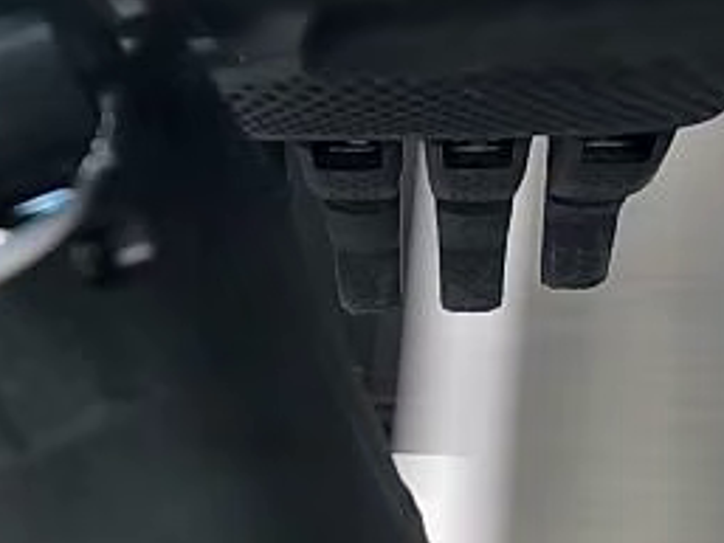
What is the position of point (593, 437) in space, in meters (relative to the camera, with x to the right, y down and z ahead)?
(0.218, 0.158, 0.788)

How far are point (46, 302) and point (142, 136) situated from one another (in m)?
0.01

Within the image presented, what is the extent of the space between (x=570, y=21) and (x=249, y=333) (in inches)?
1.17

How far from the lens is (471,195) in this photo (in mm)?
135

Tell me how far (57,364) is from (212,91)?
21 millimetres

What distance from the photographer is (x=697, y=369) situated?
73.0 centimetres

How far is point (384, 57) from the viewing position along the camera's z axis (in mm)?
63

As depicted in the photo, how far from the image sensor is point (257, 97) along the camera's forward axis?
0.236 feet

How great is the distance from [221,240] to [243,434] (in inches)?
0.51

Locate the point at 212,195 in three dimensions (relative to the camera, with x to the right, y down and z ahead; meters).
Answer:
(-0.010, -0.005, 0.056)

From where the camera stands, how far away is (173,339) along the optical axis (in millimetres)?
53

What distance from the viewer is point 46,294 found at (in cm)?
4.9

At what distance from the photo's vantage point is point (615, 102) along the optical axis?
74 mm

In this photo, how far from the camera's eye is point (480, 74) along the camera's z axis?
66mm

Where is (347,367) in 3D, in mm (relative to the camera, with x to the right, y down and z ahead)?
(-1, 8, 66)

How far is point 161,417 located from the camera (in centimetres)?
5.3

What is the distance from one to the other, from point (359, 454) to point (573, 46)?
3.4cm
